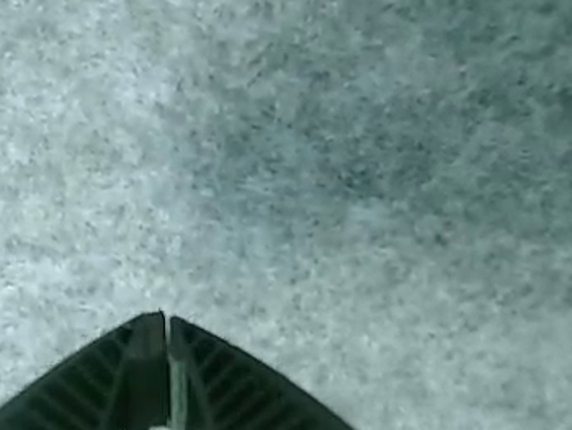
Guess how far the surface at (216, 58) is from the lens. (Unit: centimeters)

14.0 centimeters

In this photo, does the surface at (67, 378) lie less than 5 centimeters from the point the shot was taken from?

Nope

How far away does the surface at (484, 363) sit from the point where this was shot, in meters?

0.165 meters

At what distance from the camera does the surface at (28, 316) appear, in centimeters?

15.6 centimeters

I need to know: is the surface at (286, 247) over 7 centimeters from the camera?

Yep

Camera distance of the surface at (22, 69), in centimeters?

13.9 centimeters

